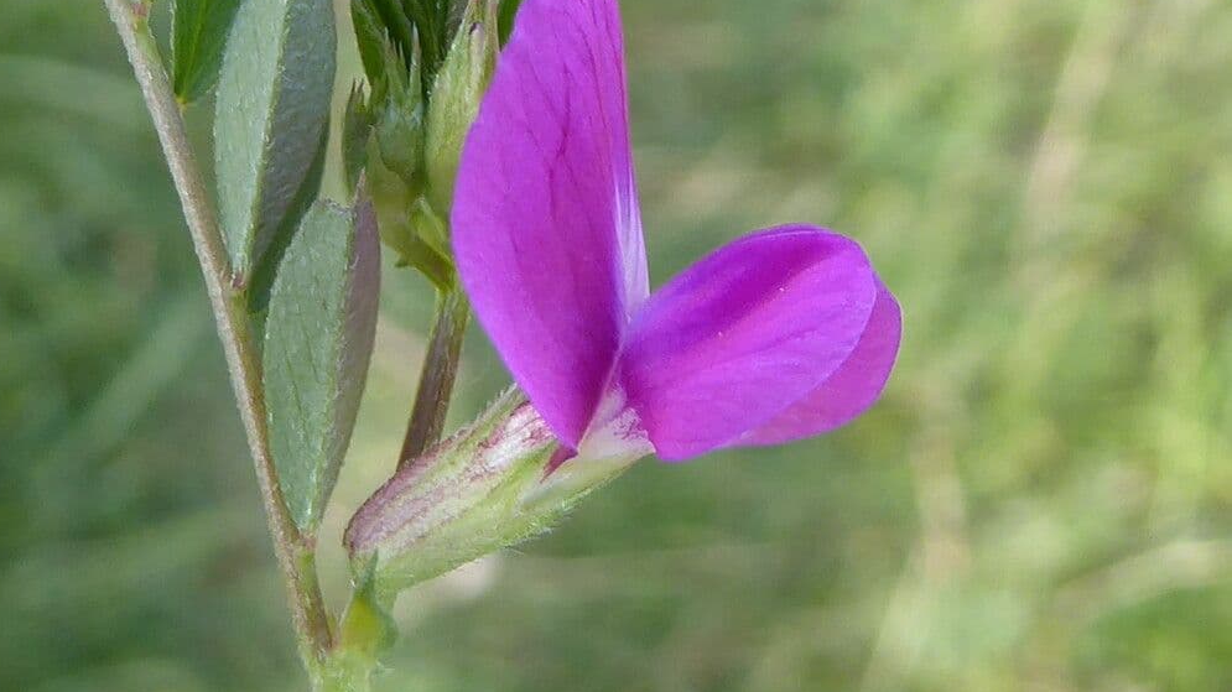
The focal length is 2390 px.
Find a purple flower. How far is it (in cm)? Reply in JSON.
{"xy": [596, 274], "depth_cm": 9.2}
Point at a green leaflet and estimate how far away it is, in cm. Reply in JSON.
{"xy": [320, 349], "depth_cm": 8.9}
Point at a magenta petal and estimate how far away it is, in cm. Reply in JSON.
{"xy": [552, 197], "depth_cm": 8.7}
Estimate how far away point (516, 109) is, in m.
0.084
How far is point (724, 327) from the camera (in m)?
0.092
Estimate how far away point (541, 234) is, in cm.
8.7
